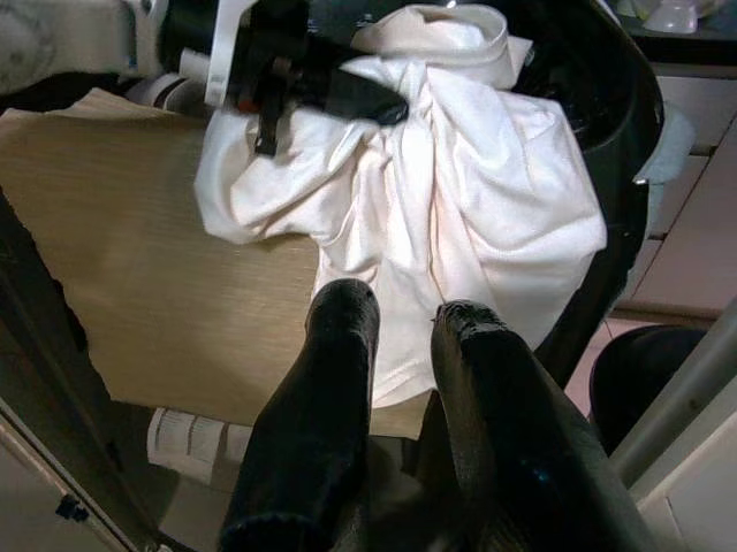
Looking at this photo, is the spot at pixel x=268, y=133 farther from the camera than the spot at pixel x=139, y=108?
no

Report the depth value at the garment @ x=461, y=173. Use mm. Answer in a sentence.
The depth of the garment @ x=461, y=173 is 264mm.

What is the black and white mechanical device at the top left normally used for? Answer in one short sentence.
It is a robotic gripper, used for grasping and moving objects.

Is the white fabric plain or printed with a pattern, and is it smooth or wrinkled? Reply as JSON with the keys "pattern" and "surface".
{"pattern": "plain", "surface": "wrinkled"}

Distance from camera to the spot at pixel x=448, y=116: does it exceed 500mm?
no

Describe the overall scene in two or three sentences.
A rumpled white cloth item, which looks like a garment, is spread partly over a brown wood-like surface and partly over something glossy and black. Two dark gripper fingers reach in from the bottom of the view, and another black and white robotic gripper is at the top left, over the fabric. Pale cabinet-like panels and a dark rounded object are visible on the right.

